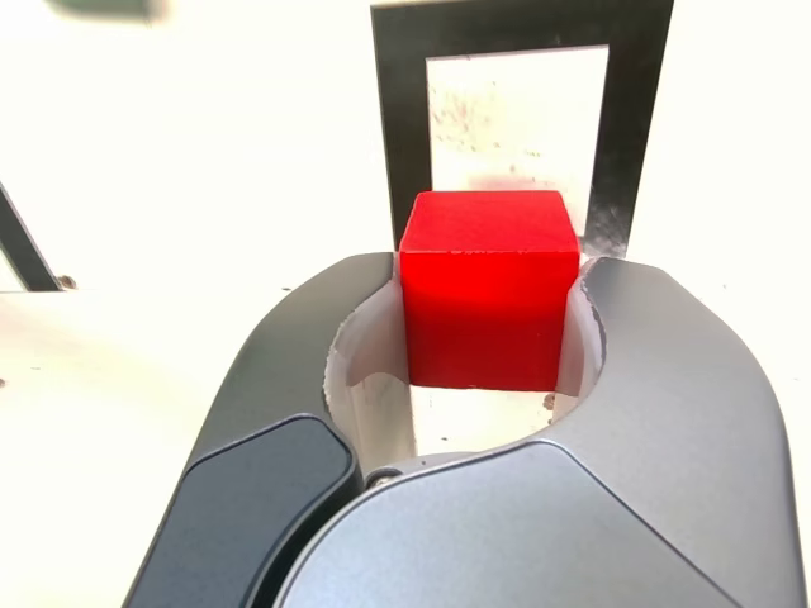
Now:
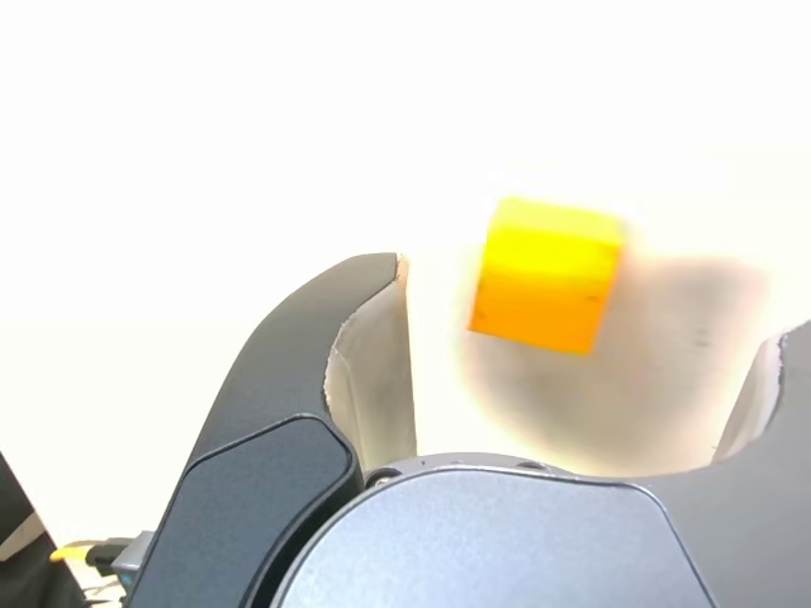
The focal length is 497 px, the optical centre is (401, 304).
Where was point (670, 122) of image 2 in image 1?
out of view
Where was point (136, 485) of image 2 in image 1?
out of view
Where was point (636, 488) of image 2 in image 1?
on the gripper
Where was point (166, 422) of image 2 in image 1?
out of view
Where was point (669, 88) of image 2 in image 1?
out of view
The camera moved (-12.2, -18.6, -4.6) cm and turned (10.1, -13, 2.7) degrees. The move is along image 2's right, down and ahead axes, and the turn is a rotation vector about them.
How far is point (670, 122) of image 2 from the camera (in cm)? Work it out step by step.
Match in image 1: out of view, so can't triangulate
Depth ≈ 15.4 cm
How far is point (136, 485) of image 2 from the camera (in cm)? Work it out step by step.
Match in image 1: out of view, so can't triangulate
Depth ≈ 31.9 cm
